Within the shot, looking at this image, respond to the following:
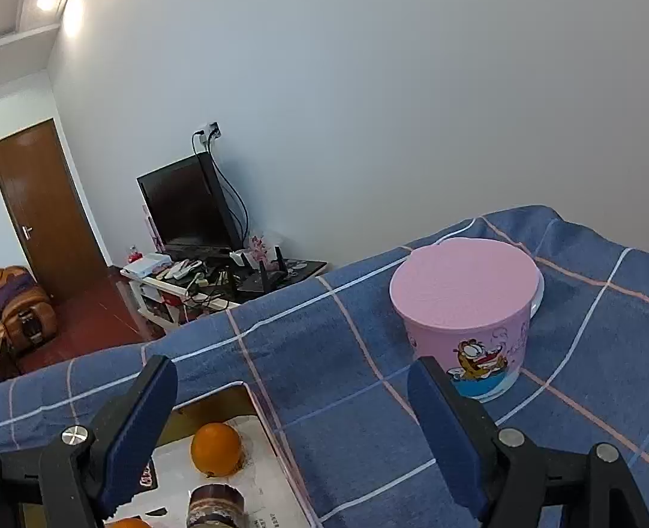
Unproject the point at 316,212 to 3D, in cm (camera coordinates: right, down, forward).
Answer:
(-2.9, -18.6, 133.9)

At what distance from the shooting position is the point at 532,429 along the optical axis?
0.639 ft

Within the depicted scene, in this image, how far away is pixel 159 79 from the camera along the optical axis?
64.11 inches

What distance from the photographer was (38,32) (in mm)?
2179

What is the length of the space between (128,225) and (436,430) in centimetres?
328.0

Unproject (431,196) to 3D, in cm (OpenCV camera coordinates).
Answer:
(30.7, -18.9, 101.1)

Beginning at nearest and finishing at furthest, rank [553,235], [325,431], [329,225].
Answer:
[325,431]
[553,235]
[329,225]

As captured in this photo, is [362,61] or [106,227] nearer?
[362,61]

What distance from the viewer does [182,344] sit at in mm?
302

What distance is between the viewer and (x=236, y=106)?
1.361m

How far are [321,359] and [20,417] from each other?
31.2cm

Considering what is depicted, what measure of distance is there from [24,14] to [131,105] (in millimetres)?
1795

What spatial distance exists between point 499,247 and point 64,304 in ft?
14.192

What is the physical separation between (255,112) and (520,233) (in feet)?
3.985

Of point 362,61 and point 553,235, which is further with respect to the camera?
point 362,61

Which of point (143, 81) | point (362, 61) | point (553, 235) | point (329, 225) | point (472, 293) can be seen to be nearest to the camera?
point (472, 293)

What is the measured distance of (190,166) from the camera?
1.480 m

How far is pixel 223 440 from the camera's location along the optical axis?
0.223 metres

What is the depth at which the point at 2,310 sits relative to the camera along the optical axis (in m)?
2.339

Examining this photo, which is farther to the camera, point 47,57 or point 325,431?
point 47,57

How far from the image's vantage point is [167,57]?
150.1 centimetres

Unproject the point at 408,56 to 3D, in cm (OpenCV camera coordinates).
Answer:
(23.3, -54.5, 85.2)
